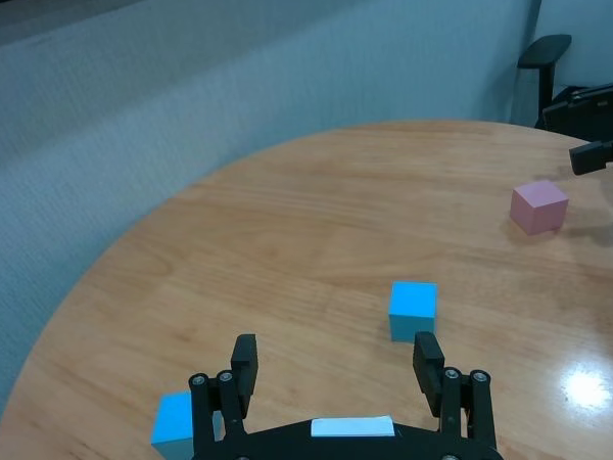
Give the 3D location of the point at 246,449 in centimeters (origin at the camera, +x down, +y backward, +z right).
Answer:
(5.6, -10.0, -1.5)

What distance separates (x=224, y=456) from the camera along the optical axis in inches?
3.92

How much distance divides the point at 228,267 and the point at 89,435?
0.562 feet

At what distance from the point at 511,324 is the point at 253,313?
0.194 m

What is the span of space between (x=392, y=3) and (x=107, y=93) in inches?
20.86

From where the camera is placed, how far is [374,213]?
0.402 meters

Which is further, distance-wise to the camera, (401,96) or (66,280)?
(401,96)

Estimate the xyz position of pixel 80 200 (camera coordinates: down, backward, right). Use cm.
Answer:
(-3.2, -43.9, -24.8)

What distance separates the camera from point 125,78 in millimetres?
433

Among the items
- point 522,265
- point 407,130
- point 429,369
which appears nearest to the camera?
point 429,369

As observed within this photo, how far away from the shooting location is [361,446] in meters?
0.099

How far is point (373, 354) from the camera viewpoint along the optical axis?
10.98 inches

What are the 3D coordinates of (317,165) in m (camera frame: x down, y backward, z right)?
(-0.080, -0.499, 0.014)

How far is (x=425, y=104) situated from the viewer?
90.4cm

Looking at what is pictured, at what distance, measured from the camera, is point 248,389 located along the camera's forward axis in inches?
5.98

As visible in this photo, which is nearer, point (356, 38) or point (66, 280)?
point (66, 280)

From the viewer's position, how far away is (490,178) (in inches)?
15.92

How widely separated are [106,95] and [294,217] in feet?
0.779

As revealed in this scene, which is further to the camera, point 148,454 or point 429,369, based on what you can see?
point 148,454

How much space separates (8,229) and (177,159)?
0.635 ft

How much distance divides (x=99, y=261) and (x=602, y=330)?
45.8cm

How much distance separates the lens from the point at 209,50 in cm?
49.3

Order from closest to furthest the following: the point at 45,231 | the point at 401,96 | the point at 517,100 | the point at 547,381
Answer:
the point at 547,381 → the point at 45,231 → the point at 401,96 → the point at 517,100
